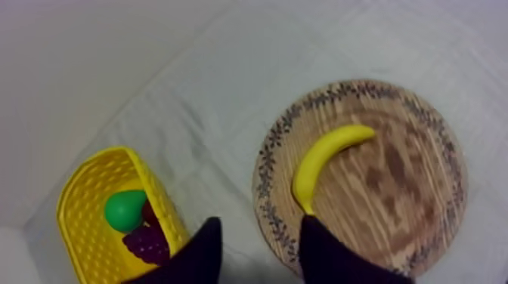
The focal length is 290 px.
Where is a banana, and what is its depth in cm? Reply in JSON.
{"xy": [351, 134], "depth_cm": 42.2}
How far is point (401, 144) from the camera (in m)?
0.408
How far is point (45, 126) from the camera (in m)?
0.431
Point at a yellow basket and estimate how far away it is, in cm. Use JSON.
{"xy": [113, 173], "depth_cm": 43.7}
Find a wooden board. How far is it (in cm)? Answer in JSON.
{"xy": [388, 205], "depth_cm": 38.8}
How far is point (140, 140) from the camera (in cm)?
54.5
